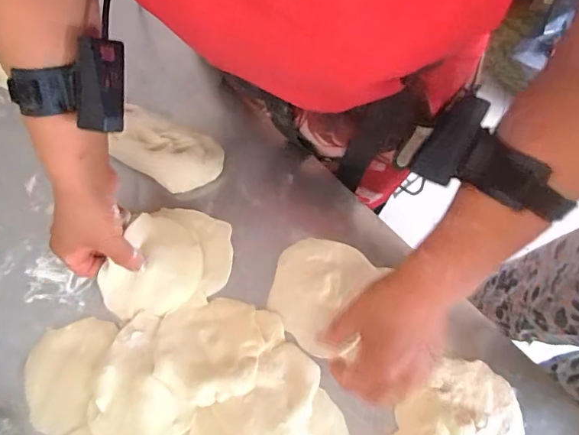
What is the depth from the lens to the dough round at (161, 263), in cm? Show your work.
Edge pixels: (155, 213), (155, 315)
Real span parallel to the image plane ≈ 10.4 cm
Span in the image = 315 − 213 = 102 px
Focal length ≈ 460 px
Distance from the camera = focal length × real span ÷ span in the image = 460 × 10.4 ÷ 102 = 46.9 cm
